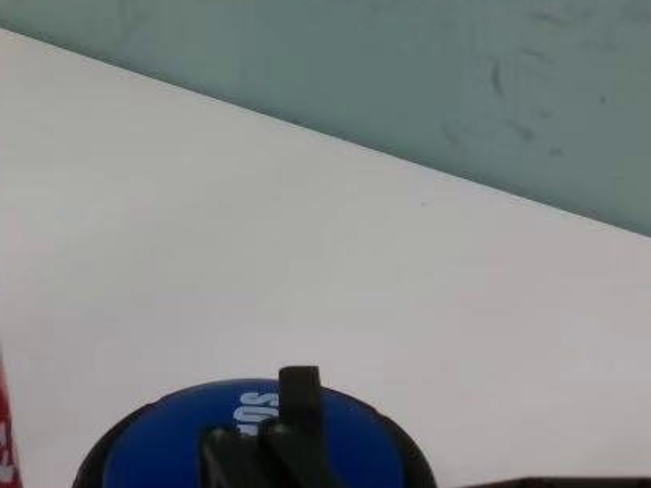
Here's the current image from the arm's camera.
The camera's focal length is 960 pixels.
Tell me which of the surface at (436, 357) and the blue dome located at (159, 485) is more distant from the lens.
surface at (436, 357)
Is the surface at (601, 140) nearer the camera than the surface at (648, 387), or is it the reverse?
surface at (648, 387)
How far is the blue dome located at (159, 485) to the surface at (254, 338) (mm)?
121
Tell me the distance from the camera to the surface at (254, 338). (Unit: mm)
315
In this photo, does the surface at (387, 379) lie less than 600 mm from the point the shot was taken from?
Yes
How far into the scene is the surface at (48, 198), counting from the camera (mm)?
411
